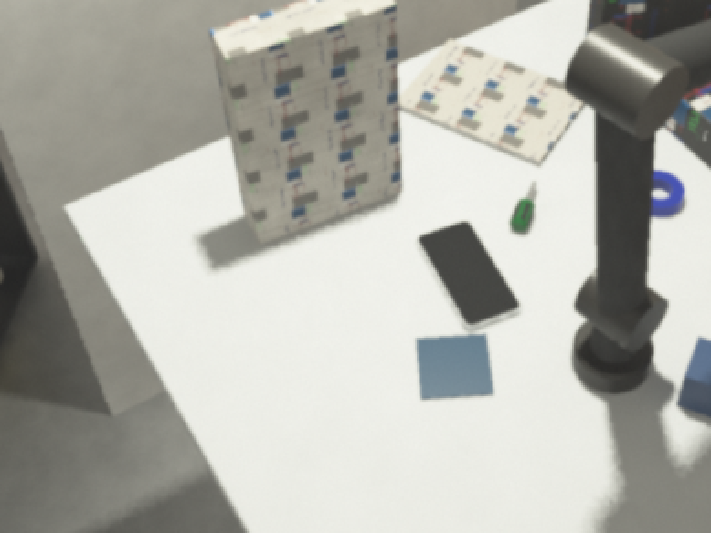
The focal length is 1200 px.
Prompt: Is the tile at (x=454, y=365) more remote from the camera than the surface at (x=487, y=8)? (Y/N)
Response: N

Prompt: In this picture, how far from the camera is the surface at (x=573, y=340) in feet?
Response: 4.3

Prompt: Going by depth from the camera, is the surface at (x=384, y=110) the nearer one relative to the surface at (x=507, y=26)? (Y/N)
Response: Y

Prompt: camera to the surface at (x=450, y=68) distance pls
[feet]
Response: 5.3

Prompt: Say whether the surface at (x=212, y=95) is located less than 3 feet from the camera that shot this. (Y/N)
Response: N

Prompt: How far back from the lens is the surface at (x=439, y=121) in feet?
Response: 5.1

